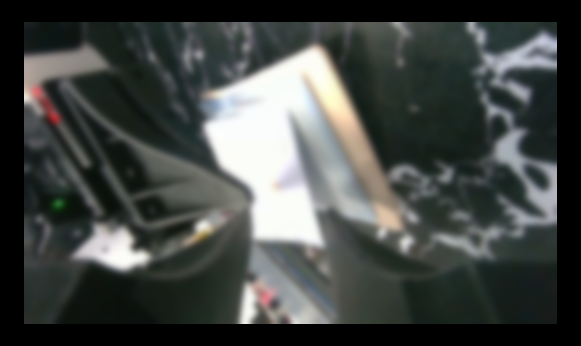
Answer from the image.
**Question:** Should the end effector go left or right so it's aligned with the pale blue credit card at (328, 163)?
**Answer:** right

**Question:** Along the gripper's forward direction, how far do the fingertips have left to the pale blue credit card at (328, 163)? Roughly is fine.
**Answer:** 2 cm

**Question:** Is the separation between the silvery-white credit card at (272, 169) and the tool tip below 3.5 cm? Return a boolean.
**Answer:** true

